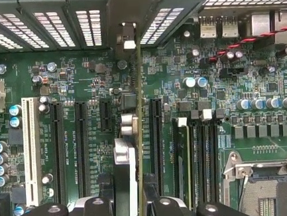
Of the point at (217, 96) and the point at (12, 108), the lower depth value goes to the point at (12, 108).
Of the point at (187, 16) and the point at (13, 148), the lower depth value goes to the point at (187, 16).
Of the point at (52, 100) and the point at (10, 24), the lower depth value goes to the point at (10, 24).
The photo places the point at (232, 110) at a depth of 9.1 inches.
